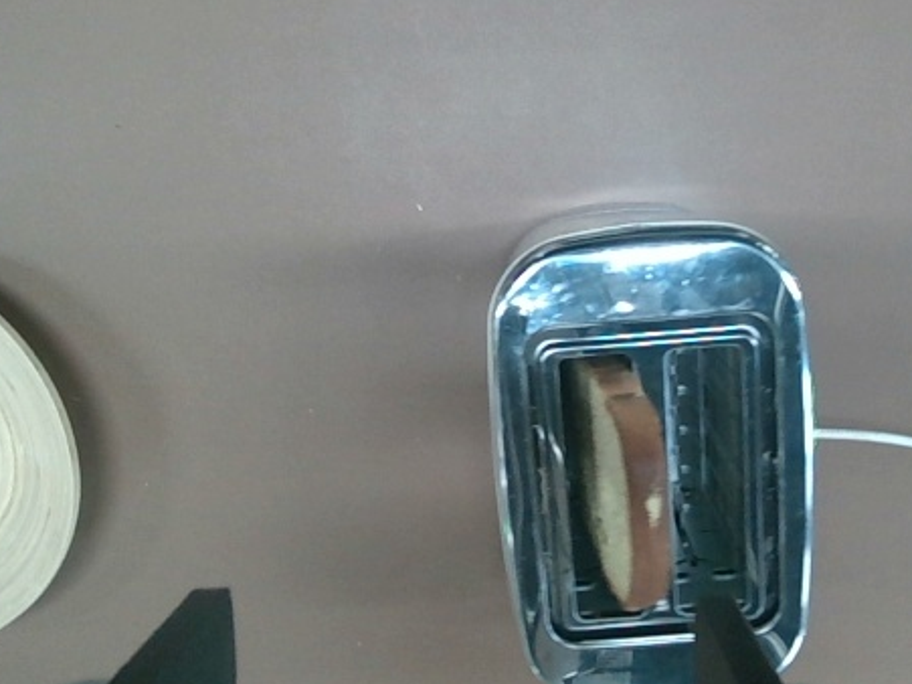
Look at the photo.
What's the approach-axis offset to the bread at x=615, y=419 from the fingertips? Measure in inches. 6.9 in
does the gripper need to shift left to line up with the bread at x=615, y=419 nope
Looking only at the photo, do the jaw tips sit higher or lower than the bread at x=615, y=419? lower
